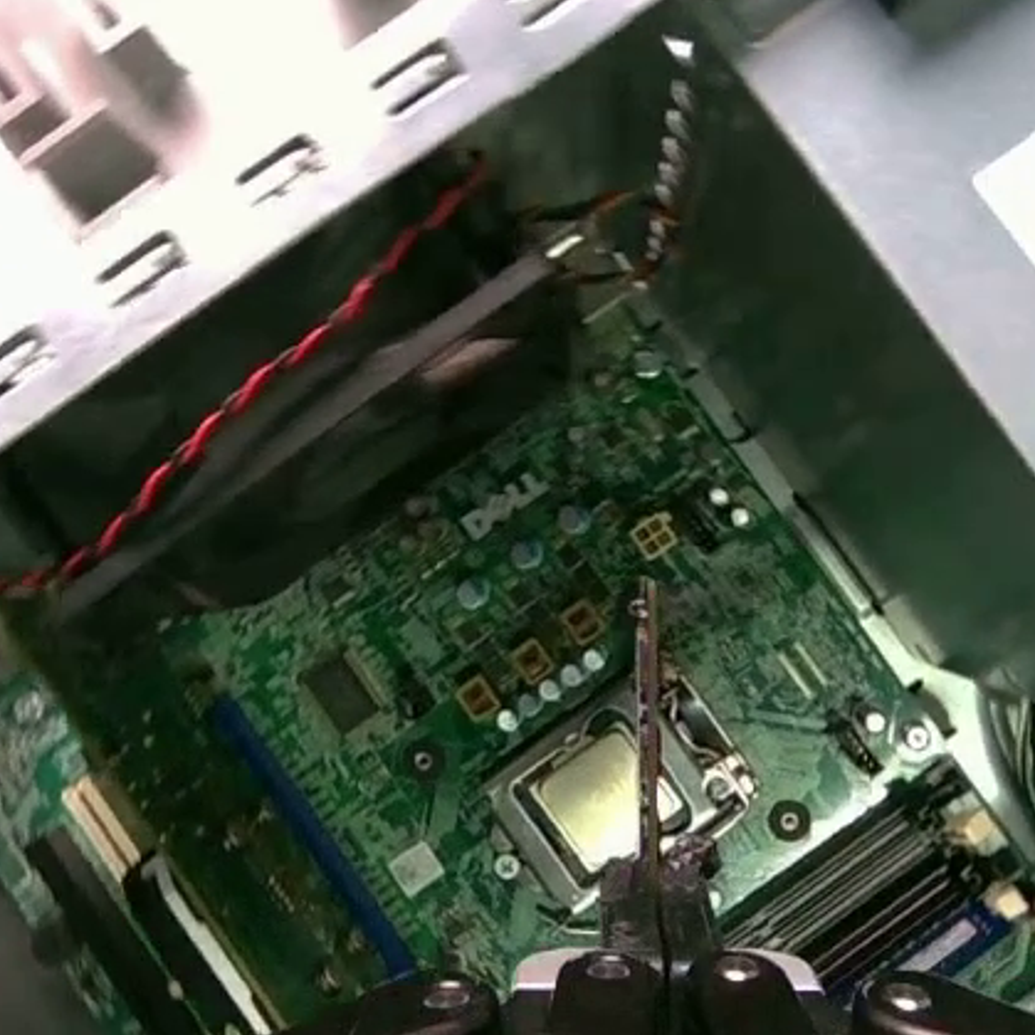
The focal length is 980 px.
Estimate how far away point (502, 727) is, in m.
0.274
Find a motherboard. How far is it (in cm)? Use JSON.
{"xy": [366, 771], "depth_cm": 28.2}
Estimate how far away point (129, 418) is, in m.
0.141
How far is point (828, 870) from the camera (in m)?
0.276
